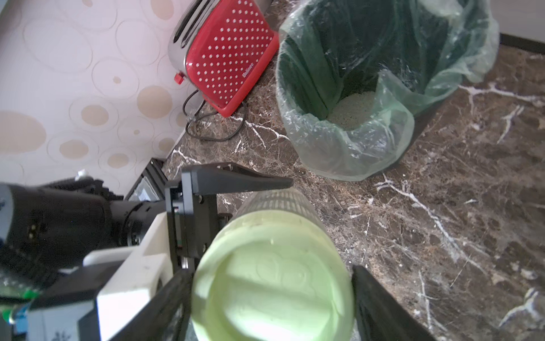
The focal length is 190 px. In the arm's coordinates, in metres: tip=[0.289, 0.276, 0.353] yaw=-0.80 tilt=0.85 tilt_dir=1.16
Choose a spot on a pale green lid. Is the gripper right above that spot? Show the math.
Pale green lid: pixel (271, 284)
Where the gripper would land: (272, 278)
Offset right in the image ≈ 0.001 m
Offset up in the image ≈ -0.001 m
Image right, in the arm's axes = (cos(yaw), sin(yaw)) = (cos(-0.80), sin(-0.80)) = (0.697, -0.717)
Image up, in the arm's axes = (-sin(yaw), cos(yaw)) = (0.717, 0.697)
Move = offset right × image right + offset up × image up = 0.001 × (0.697, -0.717) + (-0.001) × (0.717, 0.697) = (0.000, -0.001) m
Target = tip + move = (0.289, 0.276) + (0.000, -0.001) = (0.289, 0.275) m
Distance to move = √(0.000² + (-0.001)²) = 0.001 m
Lined up (within 0.02 m)? 0.001 < 0.02, so yes
